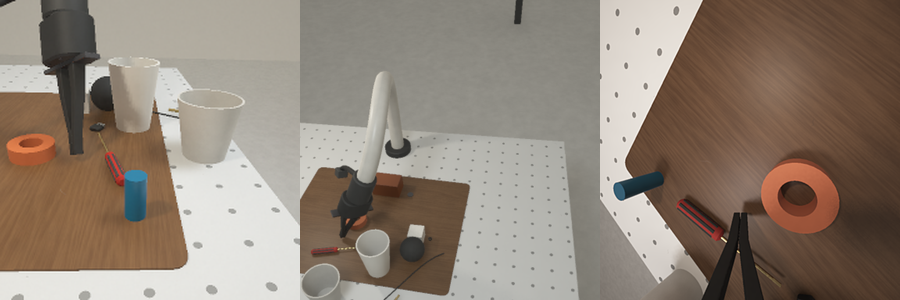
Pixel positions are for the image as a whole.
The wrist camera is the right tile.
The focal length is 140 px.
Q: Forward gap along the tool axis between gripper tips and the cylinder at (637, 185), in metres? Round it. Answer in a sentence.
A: Measured along the approach axis, the fingertips are short of the cylinder at (637, 185) by 0.03 metres.
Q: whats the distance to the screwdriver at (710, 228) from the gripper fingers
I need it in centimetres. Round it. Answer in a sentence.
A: The gap from the gripper tips to the screwdriver at (710, 228) is around 4 centimetres.
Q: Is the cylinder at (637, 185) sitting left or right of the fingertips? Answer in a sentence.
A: Compared with the jaws, the cylinder at (637, 185) is off to the left.
